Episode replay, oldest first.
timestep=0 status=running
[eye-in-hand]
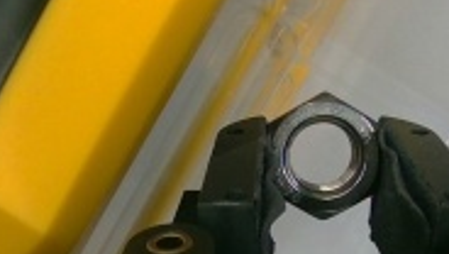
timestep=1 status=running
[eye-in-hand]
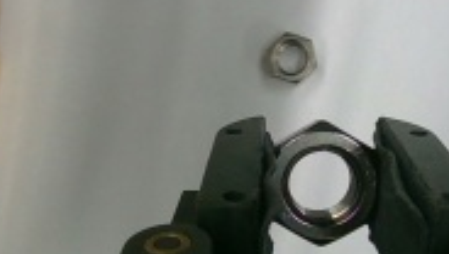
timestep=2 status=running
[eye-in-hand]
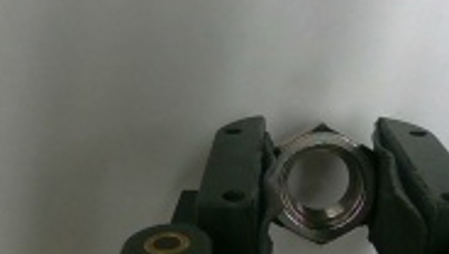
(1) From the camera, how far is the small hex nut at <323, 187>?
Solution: 0.106 m.
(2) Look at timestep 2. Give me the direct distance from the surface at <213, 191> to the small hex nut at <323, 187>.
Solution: 0.033 m.
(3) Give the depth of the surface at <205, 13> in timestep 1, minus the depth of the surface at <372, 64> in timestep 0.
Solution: -0.106 m.
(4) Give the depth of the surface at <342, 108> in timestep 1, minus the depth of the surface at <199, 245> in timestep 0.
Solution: 0.167 m.
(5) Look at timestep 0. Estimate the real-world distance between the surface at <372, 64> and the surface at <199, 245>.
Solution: 0.307 m.
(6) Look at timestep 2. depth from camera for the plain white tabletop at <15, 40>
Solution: 0.117 m.
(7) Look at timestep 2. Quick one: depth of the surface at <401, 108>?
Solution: 0.110 m.
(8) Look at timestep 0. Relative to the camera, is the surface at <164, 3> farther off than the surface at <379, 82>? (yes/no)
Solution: No.
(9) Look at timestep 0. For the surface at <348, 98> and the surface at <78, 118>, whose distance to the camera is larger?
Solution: The surface at <348, 98>.
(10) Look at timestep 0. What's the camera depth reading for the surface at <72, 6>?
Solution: 0.065 m.
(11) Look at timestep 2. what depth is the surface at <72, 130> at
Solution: 0.117 m.
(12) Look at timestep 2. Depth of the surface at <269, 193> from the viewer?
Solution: 0.092 m.
